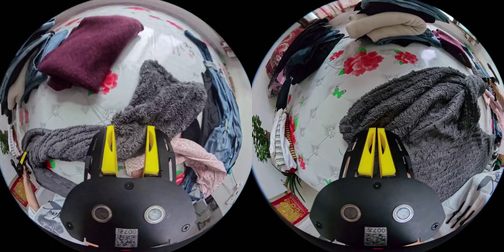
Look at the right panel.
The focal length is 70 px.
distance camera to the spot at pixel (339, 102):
8.5 inches
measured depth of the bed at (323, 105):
8.8 inches
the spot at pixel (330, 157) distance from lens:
8.5 inches
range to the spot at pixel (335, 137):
8.4 inches
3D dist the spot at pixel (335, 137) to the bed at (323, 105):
5.4 inches
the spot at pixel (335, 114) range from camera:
8.5 inches
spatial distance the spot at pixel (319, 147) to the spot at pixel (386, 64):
15.5 inches
